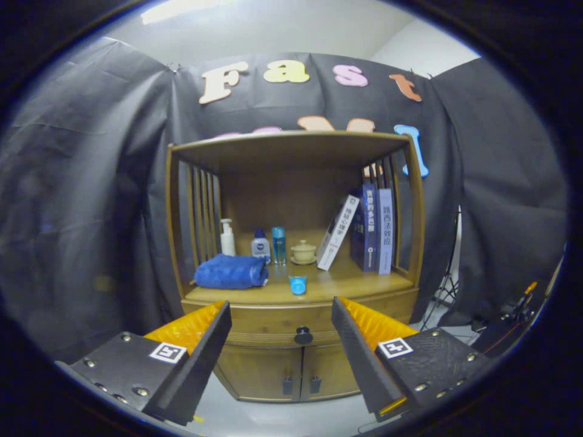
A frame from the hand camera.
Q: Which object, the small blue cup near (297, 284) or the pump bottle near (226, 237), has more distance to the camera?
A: the pump bottle
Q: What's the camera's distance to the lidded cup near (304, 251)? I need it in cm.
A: about 62.3 centimeters
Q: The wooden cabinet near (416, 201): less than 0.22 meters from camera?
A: no
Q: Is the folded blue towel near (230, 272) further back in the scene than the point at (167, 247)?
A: no
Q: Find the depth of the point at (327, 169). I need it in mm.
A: about 726 millimeters
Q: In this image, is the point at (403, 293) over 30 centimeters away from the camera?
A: yes
